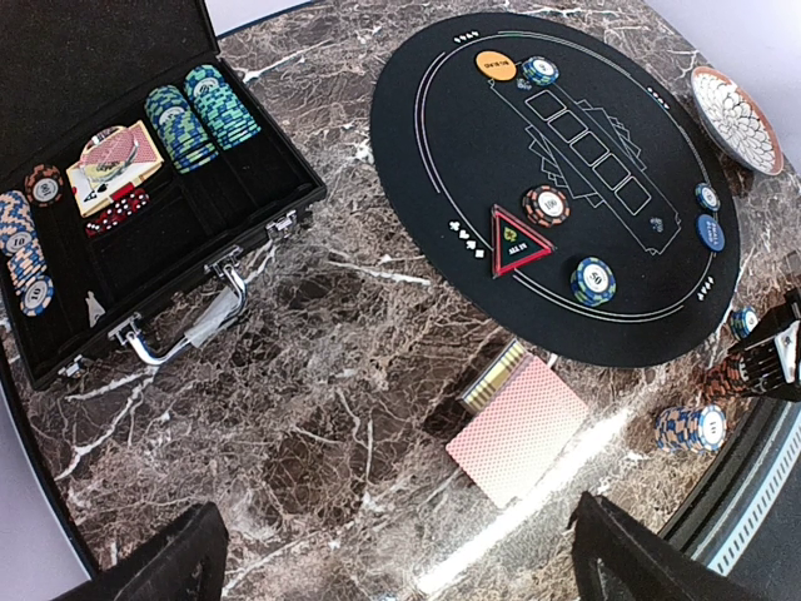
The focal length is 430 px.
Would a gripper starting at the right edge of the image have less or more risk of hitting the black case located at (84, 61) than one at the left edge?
Less

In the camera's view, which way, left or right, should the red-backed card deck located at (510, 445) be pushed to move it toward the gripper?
Left

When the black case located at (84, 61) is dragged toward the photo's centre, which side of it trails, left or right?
Left

